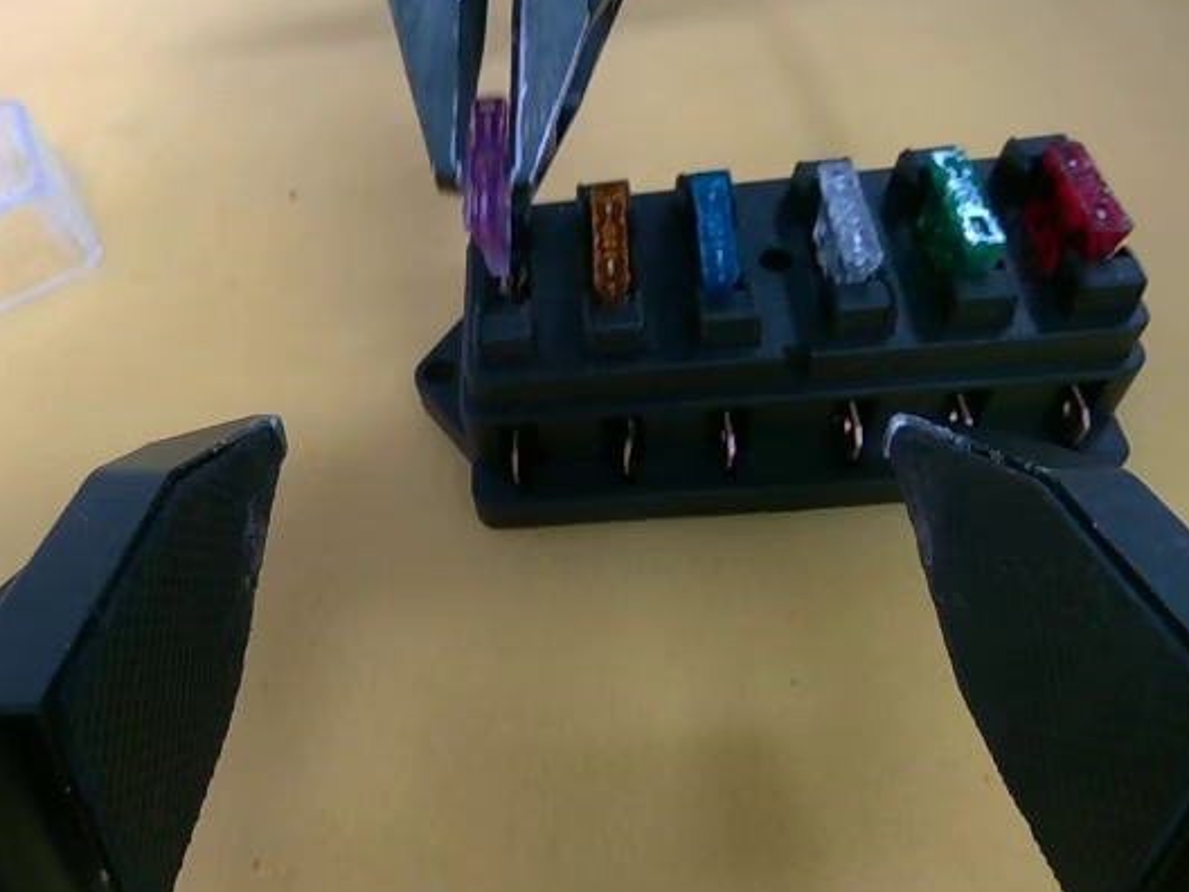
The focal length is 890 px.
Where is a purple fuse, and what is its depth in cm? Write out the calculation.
Location: (492, 210)
Edge pixels: (487, 97), (487, 269)
Size in pixels = 269 - 97 = 172 px
True size ~ 2.1 cm
Distance from the camera = focal length * true size / size in pixels = 890 * 2.1 / 172 = 10.9 cm
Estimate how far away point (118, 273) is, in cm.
18.6
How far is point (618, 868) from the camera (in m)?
0.106
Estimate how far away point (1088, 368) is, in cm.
11.6
